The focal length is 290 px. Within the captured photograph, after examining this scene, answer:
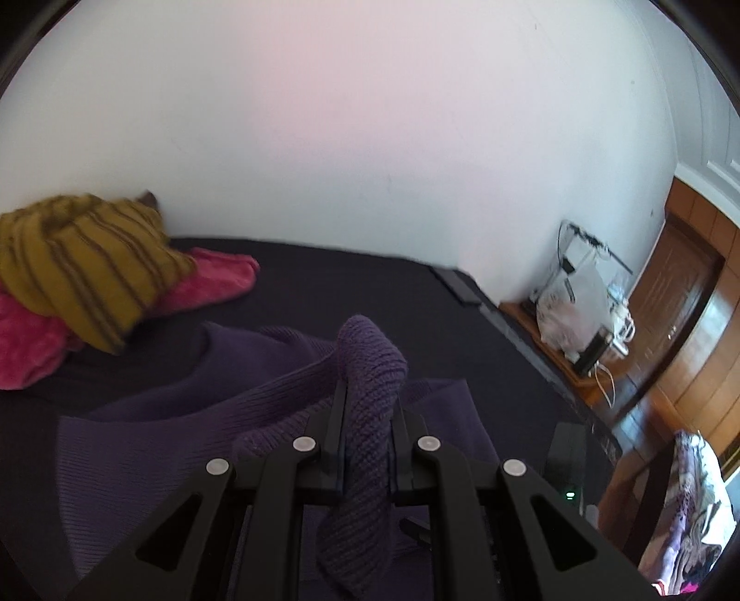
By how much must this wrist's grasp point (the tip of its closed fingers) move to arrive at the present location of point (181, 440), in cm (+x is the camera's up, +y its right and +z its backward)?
(-7.7, -16.2, -6.2)

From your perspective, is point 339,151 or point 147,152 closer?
point 147,152

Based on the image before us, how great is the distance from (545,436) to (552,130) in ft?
2.76

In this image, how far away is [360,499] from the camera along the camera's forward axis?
73 mm

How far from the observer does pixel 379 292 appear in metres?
0.54

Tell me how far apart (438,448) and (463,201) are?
708mm

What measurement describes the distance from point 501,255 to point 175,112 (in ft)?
3.17

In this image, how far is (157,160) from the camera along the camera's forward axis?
335 mm

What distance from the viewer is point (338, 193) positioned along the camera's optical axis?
531 millimetres

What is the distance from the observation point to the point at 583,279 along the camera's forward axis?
2.676ft

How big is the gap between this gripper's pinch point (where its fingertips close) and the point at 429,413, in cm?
22.1

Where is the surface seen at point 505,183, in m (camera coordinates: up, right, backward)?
(0.366, 0.393, -0.665)

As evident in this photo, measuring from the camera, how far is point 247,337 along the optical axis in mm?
306

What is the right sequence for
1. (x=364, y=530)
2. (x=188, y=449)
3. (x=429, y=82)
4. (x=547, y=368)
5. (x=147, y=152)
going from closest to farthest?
(x=364, y=530) → (x=188, y=449) → (x=147, y=152) → (x=429, y=82) → (x=547, y=368)

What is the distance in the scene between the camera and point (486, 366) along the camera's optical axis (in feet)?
1.48

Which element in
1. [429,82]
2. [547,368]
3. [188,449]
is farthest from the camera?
[547,368]

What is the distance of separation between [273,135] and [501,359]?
1.910ft

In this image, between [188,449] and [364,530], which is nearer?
[364,530]

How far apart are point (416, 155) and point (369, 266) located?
0.876ft

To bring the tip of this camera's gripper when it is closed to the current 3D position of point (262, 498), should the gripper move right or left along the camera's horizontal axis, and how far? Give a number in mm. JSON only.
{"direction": "left", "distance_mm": 25}

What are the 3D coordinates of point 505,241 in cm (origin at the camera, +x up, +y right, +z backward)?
(23.3, 45.5, -81.7)

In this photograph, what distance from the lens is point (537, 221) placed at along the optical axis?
818mm

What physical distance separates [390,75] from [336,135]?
16.7cm

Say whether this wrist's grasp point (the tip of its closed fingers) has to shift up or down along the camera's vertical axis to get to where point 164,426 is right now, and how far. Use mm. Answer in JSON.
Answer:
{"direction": "down", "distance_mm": 70}

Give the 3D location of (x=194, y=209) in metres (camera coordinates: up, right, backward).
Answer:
(0.192, -0.315, -0.428)

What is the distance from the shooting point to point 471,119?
507mm

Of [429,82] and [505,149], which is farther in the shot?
[505,149]
